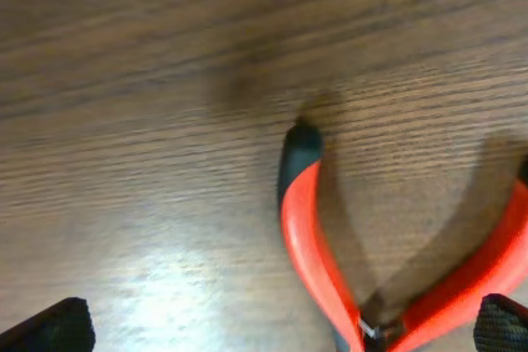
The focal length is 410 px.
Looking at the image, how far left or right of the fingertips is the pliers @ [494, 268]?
Something like 6.0 centimetres to the right.
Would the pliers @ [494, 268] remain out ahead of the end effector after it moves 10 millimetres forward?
yes
